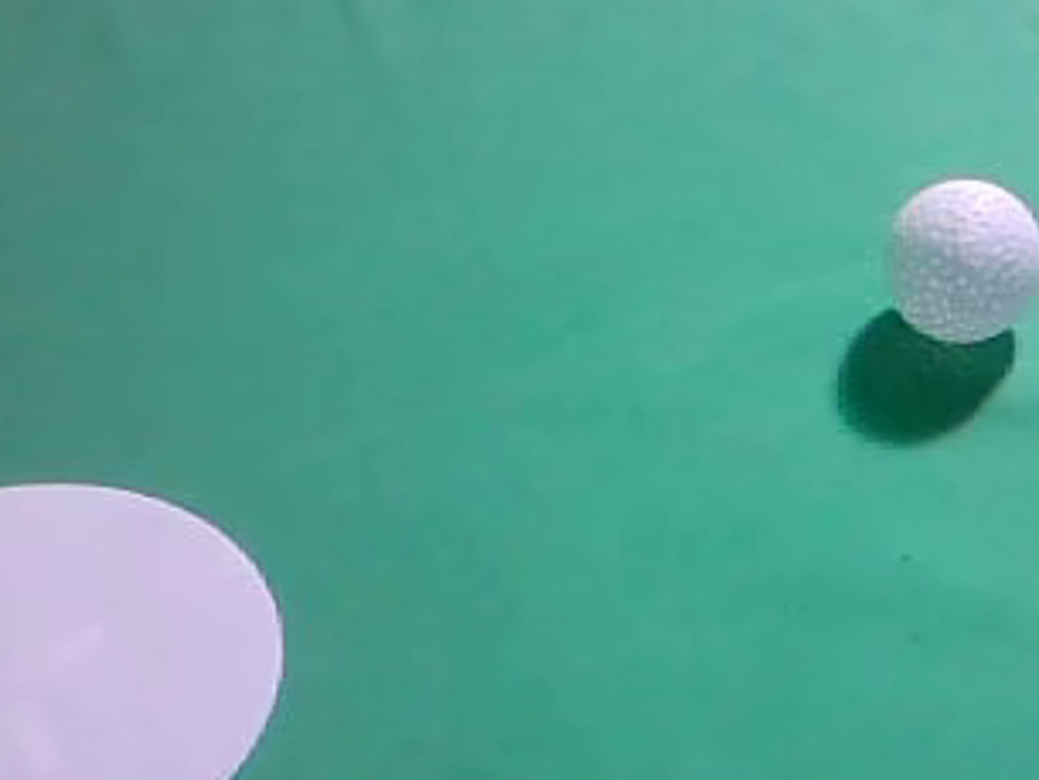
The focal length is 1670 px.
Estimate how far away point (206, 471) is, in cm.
41.4
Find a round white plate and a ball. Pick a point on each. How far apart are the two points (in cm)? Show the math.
Round white plate: pixel (11, 682), depth ~ 36.4 cm
Ball: pixel (972, 263), depth ~ 39.4 cm
Gap across the image ~ 23.2 cm
Depth gap = 39.4 - 36.4 = 3.0 cm
Total distance = sqrt(gap across the image**2 + depth gap**2) = sqrt(23.2**2 + 3.0**2) = 23.4 cm
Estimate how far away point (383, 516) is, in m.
0.400
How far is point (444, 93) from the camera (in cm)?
51.7
